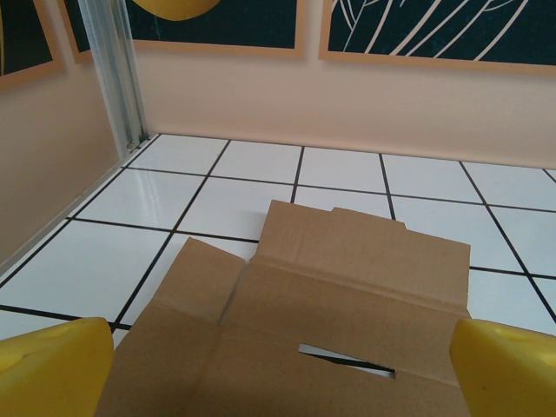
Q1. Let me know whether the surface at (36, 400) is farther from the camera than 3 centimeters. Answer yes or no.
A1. Yes

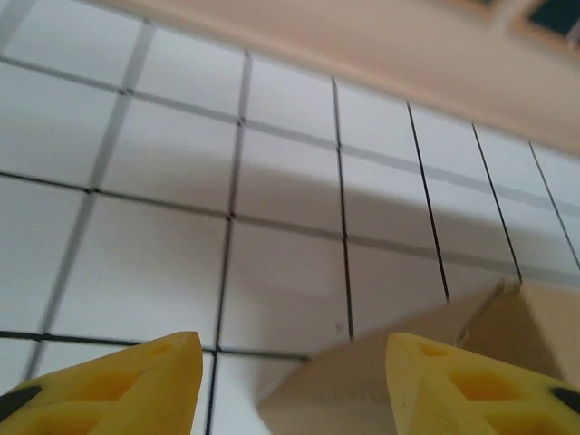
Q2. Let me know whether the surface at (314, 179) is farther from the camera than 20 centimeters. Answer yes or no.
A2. Yes

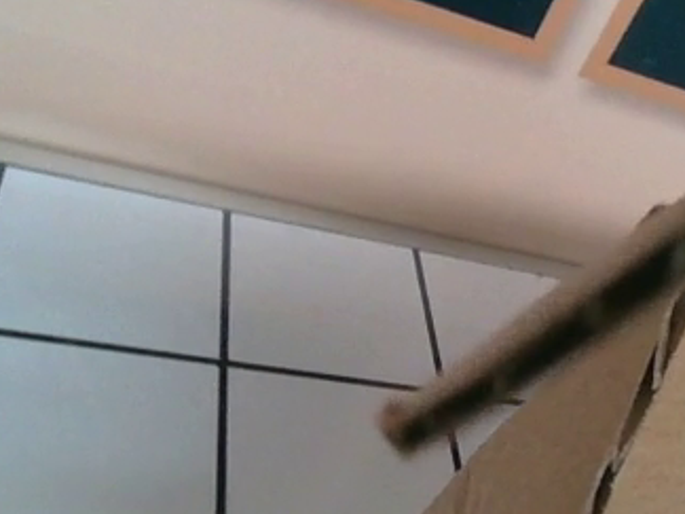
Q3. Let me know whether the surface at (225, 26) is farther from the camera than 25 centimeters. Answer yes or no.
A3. Yes

